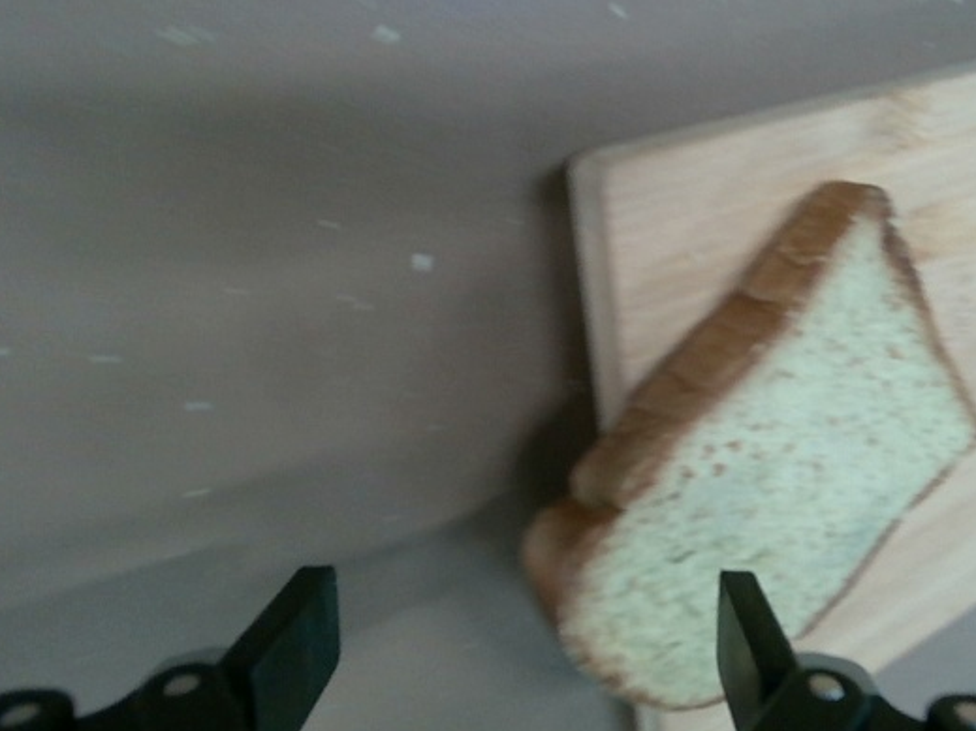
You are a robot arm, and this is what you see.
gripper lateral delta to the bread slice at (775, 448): 6 centimetres right
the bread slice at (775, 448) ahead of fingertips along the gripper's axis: 4 centimetres
